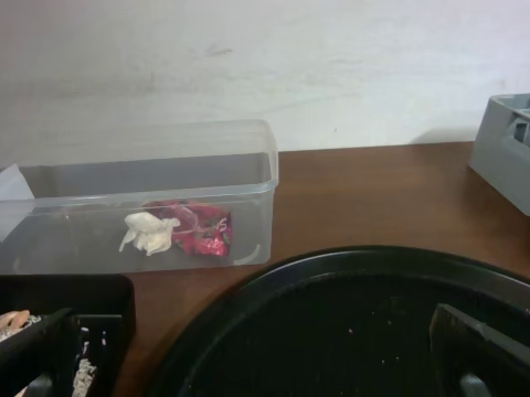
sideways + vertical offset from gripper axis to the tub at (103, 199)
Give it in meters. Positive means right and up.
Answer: -0.133, -0.063
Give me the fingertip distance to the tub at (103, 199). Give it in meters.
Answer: 0.253
